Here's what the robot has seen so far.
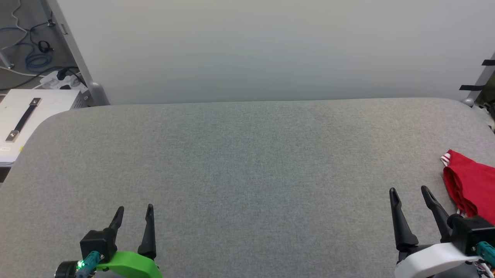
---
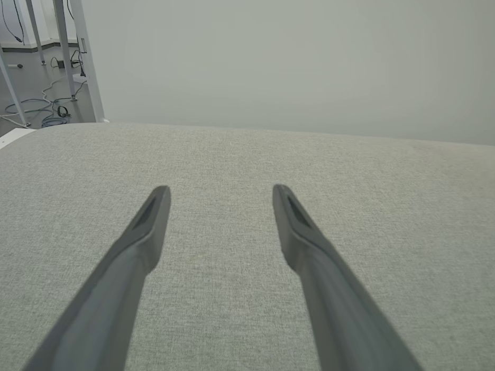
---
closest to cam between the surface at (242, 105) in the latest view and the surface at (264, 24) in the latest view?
The surface at (264, 24) in the latest view

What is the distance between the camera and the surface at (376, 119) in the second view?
69.2 cm

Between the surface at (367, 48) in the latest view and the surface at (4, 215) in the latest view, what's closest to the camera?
The surface at (4, 215) in the latest view

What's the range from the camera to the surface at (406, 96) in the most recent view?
65.7 cm

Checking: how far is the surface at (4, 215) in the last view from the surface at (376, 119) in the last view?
76.5 cm

